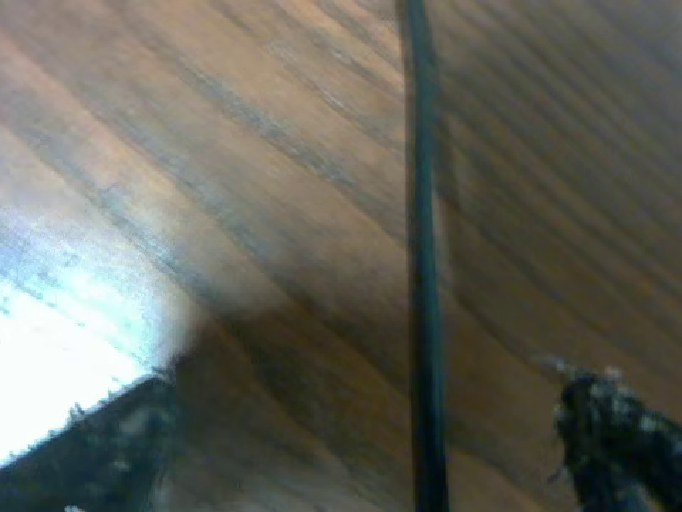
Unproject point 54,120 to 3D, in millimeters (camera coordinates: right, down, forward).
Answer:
(-61, -29, 99)

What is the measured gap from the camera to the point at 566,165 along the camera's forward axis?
0.381 ft

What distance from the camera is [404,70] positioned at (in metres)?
0.110

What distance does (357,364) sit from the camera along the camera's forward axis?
10.8cm

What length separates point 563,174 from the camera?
11.6cm

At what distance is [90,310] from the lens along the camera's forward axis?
0.100 meters

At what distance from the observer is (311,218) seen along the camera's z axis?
107mm

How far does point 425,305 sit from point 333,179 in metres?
0.037

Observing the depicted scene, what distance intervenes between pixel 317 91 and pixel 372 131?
0.016m

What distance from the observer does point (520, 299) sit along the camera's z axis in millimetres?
114

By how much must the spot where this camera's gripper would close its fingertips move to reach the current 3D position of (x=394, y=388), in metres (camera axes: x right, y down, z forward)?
(0.010, -0.003, 0.015)

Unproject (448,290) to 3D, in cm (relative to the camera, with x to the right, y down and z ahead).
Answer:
(2.6, 0.8, 11.2)

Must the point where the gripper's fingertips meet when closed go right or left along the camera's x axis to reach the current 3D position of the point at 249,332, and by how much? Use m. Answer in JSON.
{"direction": "left", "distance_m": 0.023}

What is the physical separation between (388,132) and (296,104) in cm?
2.3

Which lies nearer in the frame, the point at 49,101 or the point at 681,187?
the point at 49,101

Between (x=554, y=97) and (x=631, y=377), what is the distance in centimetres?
7.6

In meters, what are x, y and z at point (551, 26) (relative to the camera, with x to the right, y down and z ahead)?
(0.054, -0.059, 0.115)

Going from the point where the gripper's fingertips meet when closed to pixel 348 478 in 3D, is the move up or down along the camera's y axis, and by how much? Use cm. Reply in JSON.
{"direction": "down", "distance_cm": 1.8}

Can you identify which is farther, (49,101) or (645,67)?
(645,67)

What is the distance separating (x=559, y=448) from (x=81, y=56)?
4.87 inches

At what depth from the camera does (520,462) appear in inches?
4.51

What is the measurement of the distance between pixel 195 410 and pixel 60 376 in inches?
1.14

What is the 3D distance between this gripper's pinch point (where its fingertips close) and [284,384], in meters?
0.019

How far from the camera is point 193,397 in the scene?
10.3 centimetres
